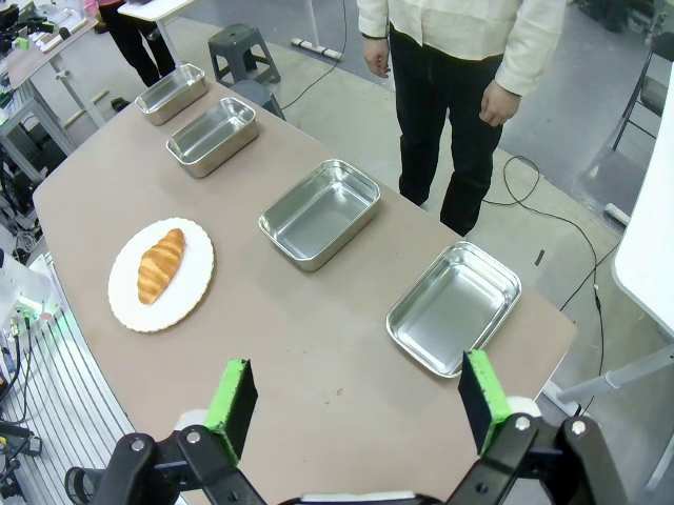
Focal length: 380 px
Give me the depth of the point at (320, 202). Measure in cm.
Roughly 66.3 centimetres from the viewpoint.
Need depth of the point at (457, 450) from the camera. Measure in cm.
About 44.9 centimetres from the camera.
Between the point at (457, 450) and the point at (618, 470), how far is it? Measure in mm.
Just about 1227 millimetres.
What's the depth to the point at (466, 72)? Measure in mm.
That's 801 millimetres.
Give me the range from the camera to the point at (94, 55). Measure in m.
About 3.077 metres.
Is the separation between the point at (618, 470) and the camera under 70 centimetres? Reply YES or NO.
NO
